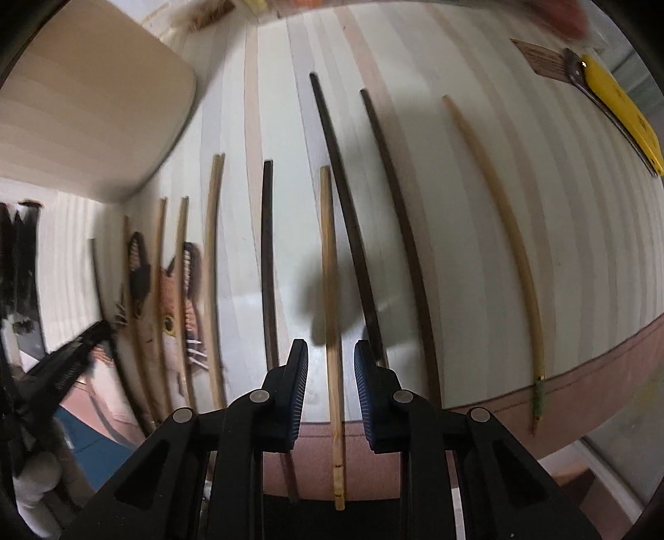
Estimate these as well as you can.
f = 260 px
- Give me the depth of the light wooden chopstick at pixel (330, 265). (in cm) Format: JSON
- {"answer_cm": 13.9}
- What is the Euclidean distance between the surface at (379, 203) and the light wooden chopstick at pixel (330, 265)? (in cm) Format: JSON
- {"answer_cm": 4.3}
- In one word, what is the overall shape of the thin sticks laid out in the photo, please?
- Long
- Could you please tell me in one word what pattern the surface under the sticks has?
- Striped
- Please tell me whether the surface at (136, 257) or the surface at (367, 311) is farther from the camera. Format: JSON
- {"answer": "surface at (136, 257)"}
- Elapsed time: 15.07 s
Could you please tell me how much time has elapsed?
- 15.07 s
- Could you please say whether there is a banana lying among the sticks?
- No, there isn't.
